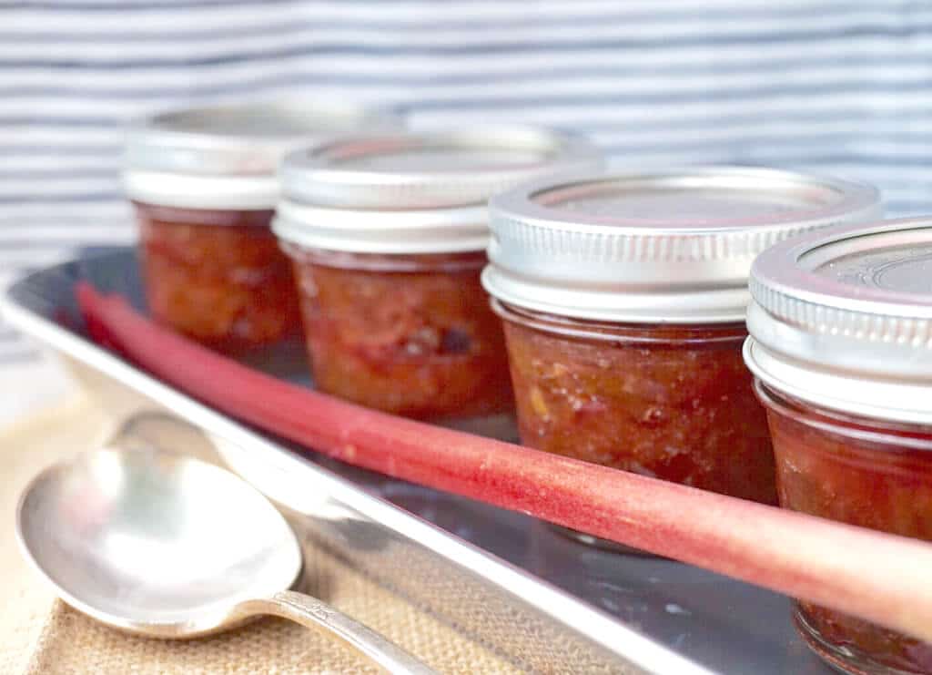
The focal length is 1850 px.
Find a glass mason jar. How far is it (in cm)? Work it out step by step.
Location: (648, 313)
Edge pixels: (594, 462), (698, 170)
Span in pixels = √((698 − 594)² + (462 − 170)²) = 310 px
Physical span ≈ 5.7 cm
Depth = focal length × physical span / span in pixels = 1850 × 5.7 / 310 = 34.0 cm
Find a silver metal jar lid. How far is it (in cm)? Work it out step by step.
Location: (653, 240)
Edge pixels: (486, 271), (877, 206)
Span in pixels = √((877 − 486)² + (271 − 206)²) = 396 px
Physical span ≈ 7.3 cm
Depth = focal length × physical span / span in pixels = 1850 × 7.3 / 396 = 34.1 cm
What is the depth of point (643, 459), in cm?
34.0
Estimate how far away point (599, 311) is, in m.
0.336
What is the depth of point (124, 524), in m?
0.380
